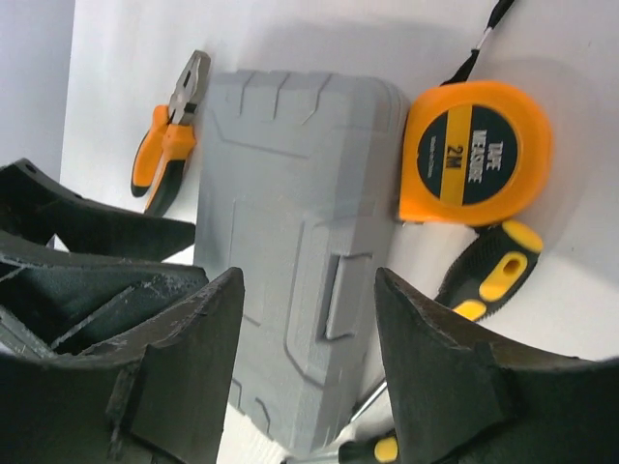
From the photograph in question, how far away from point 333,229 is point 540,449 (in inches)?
4.90

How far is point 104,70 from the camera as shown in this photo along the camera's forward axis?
1.327 feet

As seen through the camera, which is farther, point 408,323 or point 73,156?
point 73,156

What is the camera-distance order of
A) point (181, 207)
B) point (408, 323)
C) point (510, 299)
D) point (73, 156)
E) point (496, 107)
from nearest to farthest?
point (408, 323)
point (496, 107)
point (510, 299)
point (181, 207)
point (73, 156)

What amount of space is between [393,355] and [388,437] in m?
0.119

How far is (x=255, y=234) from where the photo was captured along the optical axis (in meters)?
0.198

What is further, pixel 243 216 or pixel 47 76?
pixel 47 76

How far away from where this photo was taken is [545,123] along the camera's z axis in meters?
0.138

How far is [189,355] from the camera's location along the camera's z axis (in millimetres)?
81

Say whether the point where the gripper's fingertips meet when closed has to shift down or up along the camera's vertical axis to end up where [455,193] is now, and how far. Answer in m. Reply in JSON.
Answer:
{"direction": "up", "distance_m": 0.033}

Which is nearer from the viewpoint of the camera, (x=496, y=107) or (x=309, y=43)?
(x=496, y=107)

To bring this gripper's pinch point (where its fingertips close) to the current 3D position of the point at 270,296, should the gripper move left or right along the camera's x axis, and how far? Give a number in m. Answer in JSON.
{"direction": "left", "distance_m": 0.020}

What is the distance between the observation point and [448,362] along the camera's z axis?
7.0 centimetres

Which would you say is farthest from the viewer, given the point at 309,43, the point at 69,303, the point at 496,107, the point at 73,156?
the point at 73,156

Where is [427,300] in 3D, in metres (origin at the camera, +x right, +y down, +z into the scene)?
(0.033, 0.019, 0.108)

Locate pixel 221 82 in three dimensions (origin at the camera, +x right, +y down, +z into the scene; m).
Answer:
(-0.049, -0.081, 0.203)

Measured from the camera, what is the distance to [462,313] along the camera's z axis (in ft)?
0.520

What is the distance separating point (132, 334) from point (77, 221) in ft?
0.665

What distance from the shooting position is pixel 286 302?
7.47 inches

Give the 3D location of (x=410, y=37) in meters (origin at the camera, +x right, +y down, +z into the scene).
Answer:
(0.048, -0.095, 0.184)

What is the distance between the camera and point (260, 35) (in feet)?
0.816

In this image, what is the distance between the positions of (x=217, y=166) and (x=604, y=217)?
182 mm

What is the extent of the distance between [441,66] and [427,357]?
0.473 feet

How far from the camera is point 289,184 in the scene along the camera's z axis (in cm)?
17.9

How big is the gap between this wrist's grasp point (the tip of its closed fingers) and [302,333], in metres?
0.049

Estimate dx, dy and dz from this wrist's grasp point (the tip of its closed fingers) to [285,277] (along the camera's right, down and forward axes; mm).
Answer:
(-11, 6, 38)

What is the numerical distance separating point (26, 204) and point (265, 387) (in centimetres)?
18.7
